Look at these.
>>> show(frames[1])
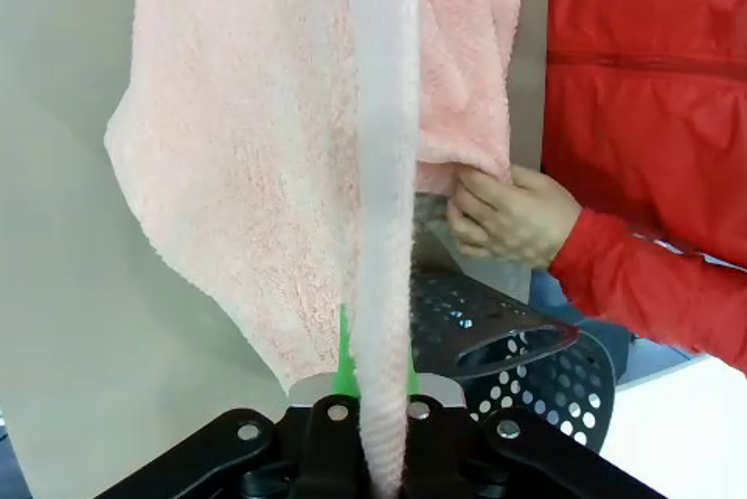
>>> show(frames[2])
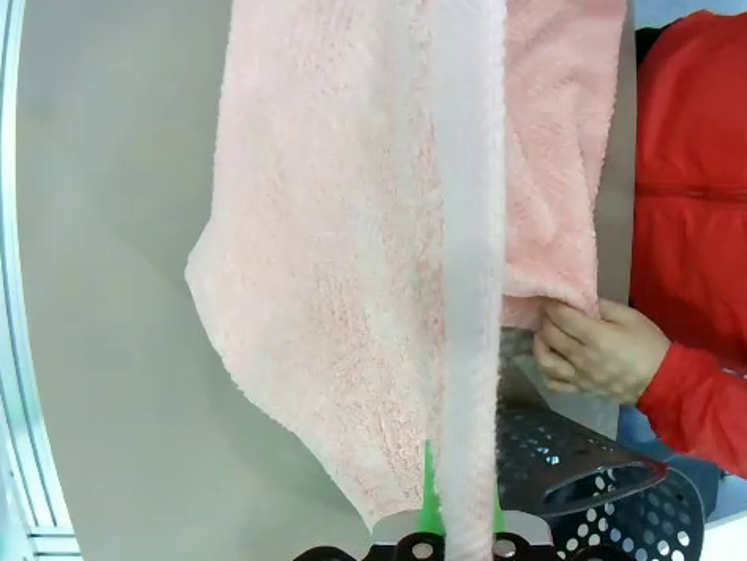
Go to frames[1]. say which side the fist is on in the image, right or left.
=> right
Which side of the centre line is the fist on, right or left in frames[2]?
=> right
